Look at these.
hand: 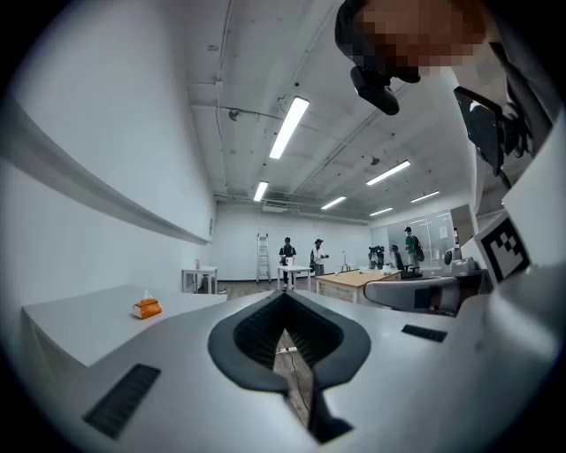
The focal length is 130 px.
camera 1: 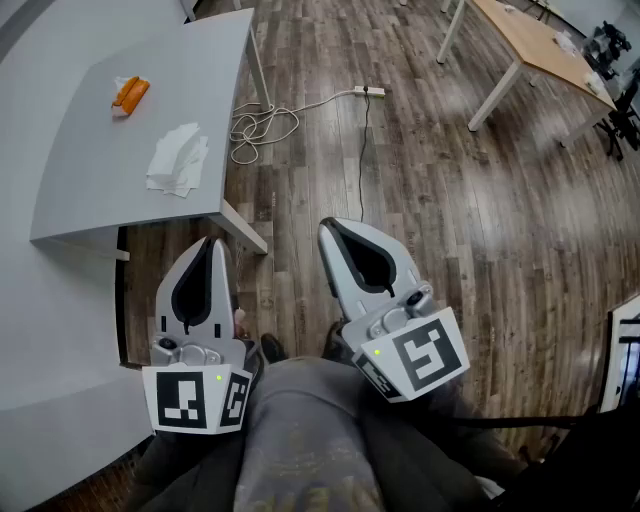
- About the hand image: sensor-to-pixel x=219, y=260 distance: 4.5 m
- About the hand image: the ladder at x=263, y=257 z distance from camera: 5.2 m
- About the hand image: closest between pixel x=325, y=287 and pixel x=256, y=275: Pixel x=325, y=287
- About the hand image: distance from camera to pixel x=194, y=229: 2.5 m
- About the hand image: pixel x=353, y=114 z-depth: 1.8 m
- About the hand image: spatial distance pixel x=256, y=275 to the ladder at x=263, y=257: 0.8 m
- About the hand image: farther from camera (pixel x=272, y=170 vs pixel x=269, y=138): Pixel x=272, y=170
